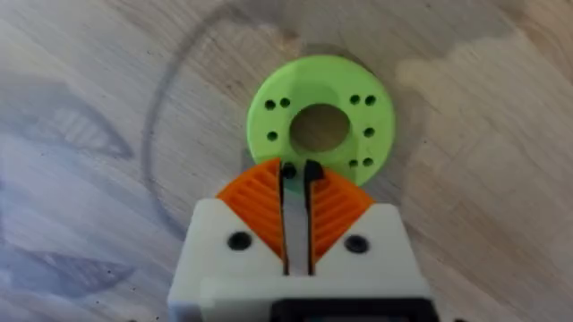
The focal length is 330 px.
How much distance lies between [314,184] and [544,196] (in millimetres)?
175

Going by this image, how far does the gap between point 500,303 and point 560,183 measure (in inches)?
4.38

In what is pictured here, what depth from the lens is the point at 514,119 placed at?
8.26 inches

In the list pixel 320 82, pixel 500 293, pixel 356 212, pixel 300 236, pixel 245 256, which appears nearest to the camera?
pixel 245 256

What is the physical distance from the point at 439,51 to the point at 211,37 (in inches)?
5.34

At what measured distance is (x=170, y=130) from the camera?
0.712 feet

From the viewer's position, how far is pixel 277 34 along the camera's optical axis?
193 millimetres

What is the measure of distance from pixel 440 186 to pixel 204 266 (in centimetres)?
17.4

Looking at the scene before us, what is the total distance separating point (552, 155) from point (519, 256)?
0.084m

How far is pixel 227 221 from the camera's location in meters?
0.151

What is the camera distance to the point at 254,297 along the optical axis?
0.105 m

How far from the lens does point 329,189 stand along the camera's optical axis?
17.5 centimetres

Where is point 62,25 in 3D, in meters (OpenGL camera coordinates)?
(-0.135, 0.078, -0.194)

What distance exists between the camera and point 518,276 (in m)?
0.257

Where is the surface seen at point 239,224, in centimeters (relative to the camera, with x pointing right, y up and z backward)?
(-2.3, -3.1, -15.0)

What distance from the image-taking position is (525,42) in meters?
0.192

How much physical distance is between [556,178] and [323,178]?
0.171m

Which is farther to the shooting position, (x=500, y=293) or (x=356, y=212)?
(x=500, y=293)

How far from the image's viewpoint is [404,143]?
21.7cm

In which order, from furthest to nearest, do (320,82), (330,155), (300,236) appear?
(300,236), (330,155), (320,82)

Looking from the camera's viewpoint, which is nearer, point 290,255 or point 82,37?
point 82,37

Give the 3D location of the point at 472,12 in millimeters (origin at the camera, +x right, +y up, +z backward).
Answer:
(104, 82, -187)

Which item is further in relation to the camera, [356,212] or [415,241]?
[415,241]
